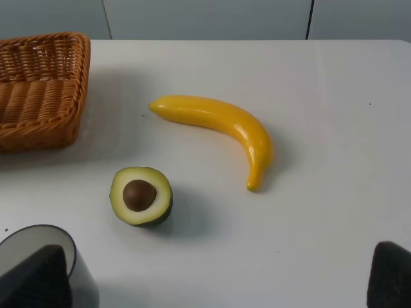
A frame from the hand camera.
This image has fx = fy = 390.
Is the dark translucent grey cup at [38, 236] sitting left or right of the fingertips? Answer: left
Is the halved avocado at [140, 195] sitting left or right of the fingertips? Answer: left
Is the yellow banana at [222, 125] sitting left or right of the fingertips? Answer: right
